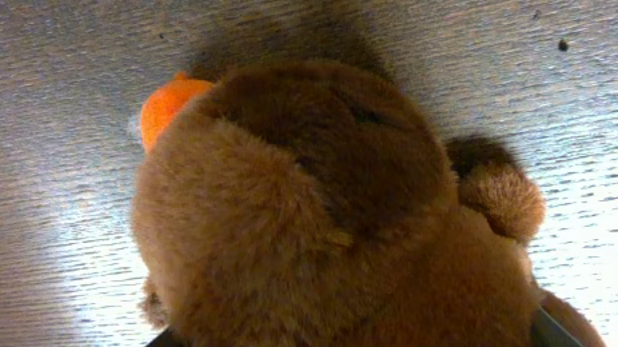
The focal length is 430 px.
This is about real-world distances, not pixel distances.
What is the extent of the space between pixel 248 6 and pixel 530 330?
89 millimetres

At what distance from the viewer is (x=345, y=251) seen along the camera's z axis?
0.227 ft

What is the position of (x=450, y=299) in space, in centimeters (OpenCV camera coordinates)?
(2.3, 2.1, 7.0)

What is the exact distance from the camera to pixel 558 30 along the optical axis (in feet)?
0.294

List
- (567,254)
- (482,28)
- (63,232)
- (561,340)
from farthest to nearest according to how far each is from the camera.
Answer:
(63,232)
(567,254)
(482,28)
(561,340)

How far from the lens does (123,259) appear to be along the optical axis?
0.147 metres

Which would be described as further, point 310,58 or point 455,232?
point 310,58

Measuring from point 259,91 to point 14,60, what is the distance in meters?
0.082

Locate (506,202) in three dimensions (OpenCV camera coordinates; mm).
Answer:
(46, 7, 98)

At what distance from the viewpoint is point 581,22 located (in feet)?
0.288

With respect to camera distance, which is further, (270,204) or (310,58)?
(310,58)

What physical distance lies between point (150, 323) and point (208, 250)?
10.1cm

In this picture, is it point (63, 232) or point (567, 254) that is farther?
point (63, 232)

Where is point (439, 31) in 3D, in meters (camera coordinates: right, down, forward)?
(0.030, -0.033, 0.095)

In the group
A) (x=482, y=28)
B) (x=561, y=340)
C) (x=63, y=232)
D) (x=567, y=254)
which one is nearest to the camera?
(x=561, y=340)

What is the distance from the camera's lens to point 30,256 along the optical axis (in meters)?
0.155

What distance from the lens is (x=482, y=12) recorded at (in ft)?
0.300

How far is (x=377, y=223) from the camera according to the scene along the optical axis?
0.234ft

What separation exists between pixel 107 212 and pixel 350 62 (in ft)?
0.291

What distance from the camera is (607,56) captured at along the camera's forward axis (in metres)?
0.090

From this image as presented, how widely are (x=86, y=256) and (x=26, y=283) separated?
0.030 metres

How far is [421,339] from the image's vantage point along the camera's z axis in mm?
67

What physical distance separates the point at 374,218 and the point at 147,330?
0.121 m
